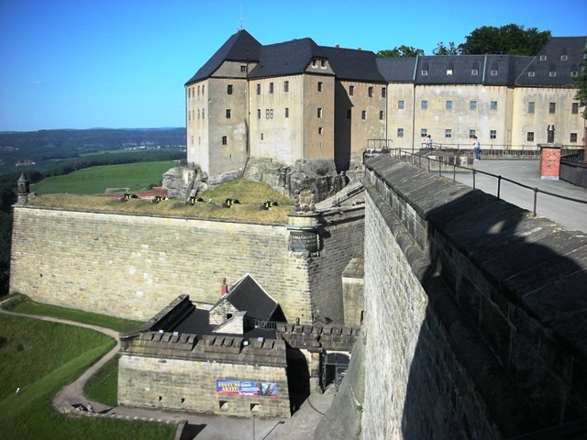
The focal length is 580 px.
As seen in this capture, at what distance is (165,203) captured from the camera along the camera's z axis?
3041 centimetres

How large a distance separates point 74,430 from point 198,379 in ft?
15.2

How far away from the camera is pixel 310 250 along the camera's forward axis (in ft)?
86.0

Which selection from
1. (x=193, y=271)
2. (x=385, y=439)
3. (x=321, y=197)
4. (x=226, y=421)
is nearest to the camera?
(x=385, y=439)

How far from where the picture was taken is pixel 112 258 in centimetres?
3105

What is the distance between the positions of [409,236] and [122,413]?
18.4 meters

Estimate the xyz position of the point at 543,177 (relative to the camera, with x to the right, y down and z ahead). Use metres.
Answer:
(5.53, -0.94, 12.83)

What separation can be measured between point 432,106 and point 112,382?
34.8 m

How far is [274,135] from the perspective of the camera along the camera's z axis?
149 feet

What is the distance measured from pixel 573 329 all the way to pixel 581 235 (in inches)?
42.4

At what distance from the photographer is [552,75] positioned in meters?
45.5

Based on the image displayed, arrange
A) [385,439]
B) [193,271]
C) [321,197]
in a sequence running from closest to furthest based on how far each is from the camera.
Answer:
[385,439] → [193,271] → [321,197]

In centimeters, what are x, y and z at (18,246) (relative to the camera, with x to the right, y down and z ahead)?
(-1622, 154, 3422)

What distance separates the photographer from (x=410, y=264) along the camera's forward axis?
5.98 m

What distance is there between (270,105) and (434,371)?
42.5 metres

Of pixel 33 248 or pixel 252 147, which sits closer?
pixel 33 248

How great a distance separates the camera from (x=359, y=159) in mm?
47250

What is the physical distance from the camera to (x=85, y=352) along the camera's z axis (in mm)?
27656

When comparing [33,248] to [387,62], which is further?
[387,62]

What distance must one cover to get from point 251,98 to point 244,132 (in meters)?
2.82

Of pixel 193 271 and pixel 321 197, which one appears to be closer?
pixel 193 271

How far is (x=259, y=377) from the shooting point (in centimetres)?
2150

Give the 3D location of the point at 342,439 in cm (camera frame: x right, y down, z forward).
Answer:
(116, 519, 1369)
